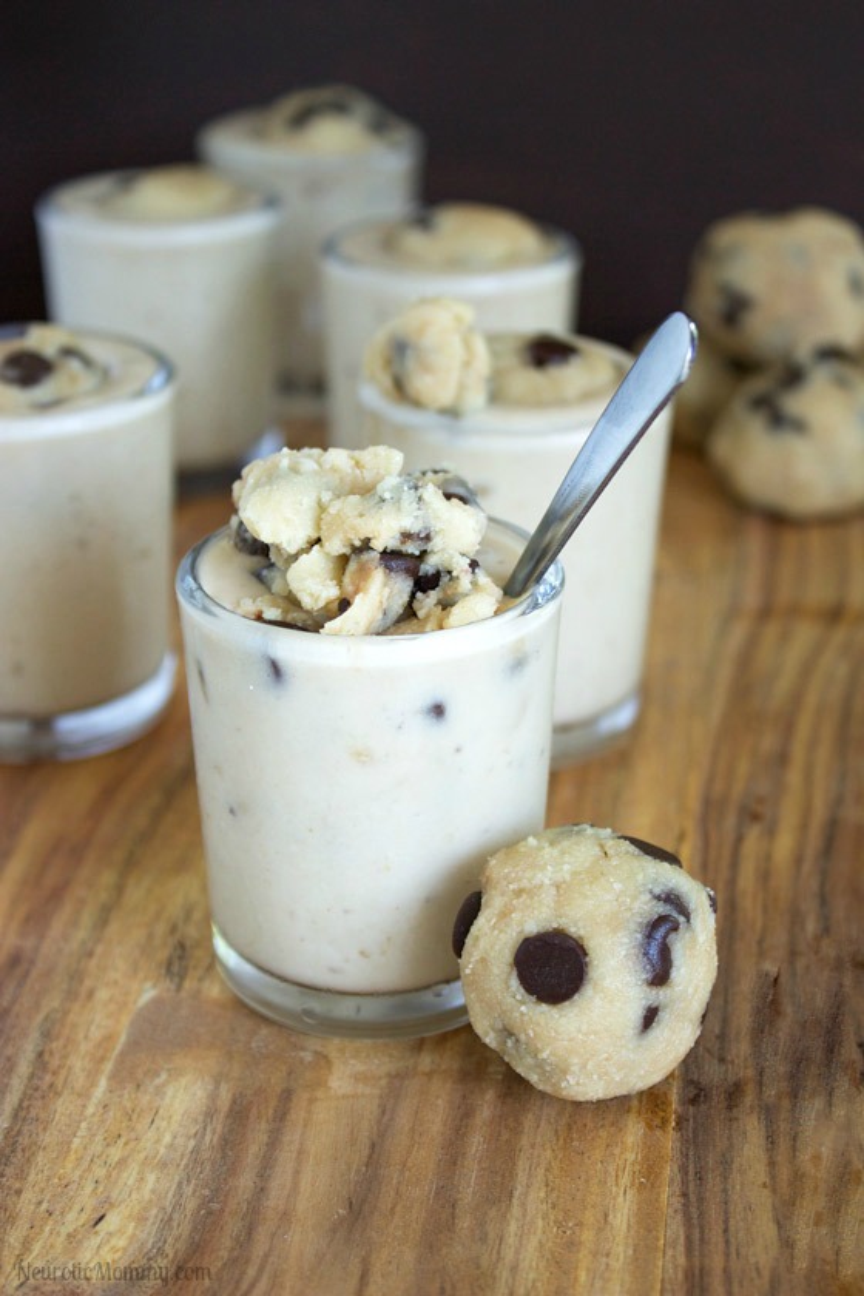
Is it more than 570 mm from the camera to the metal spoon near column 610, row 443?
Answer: no
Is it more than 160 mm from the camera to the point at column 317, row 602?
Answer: yes
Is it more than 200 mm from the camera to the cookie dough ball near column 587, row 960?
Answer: yes
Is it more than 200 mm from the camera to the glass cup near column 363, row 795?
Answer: yes
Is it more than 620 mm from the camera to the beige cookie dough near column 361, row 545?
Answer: no
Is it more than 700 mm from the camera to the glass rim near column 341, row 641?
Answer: no
